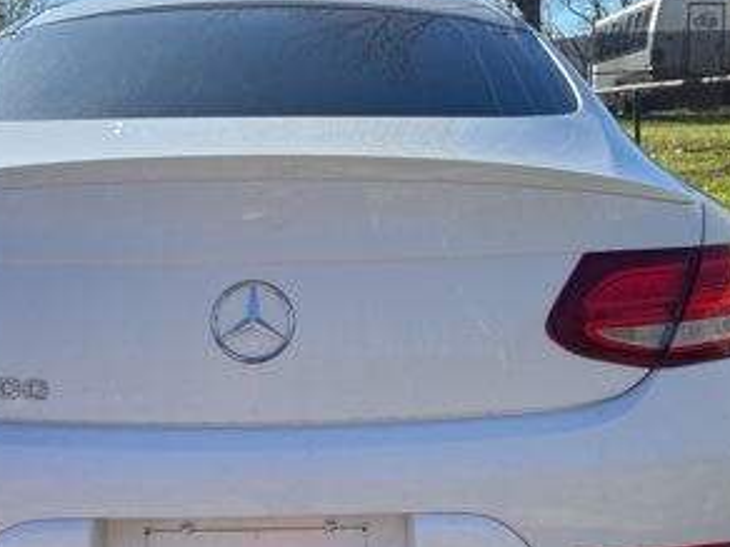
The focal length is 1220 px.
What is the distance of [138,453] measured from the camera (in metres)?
1.91

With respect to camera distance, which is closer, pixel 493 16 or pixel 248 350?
pixel 248 350

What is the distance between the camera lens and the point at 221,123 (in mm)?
2373

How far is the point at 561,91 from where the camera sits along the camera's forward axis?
9.46 feet

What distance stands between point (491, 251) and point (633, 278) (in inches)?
10.1

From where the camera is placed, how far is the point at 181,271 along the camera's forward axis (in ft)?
6.49

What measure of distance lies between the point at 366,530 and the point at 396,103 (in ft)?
3.41

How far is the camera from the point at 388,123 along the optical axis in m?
2.39

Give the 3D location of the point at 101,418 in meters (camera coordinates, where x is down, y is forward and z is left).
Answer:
(0.23, 1.94, 0.42)

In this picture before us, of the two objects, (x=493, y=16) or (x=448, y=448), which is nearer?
(x=448, y=448)

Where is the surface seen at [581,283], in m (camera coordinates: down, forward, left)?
(0.02, 2.06, -0.36)

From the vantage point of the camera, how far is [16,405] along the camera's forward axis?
1952mm

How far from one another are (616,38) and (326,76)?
29679 mm

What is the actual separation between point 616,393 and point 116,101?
1.26 m

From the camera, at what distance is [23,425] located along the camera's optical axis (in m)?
1.94

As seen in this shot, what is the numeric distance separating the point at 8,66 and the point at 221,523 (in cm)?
155

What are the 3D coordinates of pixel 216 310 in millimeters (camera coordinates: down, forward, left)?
(61, 1967, 240)

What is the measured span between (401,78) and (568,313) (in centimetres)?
97

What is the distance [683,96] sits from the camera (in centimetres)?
2494

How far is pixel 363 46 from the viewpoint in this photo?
3.01 meters
